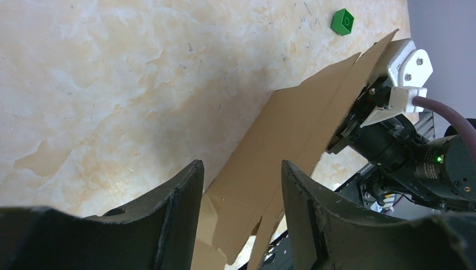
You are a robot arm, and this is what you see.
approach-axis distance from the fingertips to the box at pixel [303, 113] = 100 mm
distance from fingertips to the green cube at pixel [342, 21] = 390 mm
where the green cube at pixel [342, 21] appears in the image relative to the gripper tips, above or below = above
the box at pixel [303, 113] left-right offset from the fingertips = right: 64 mm
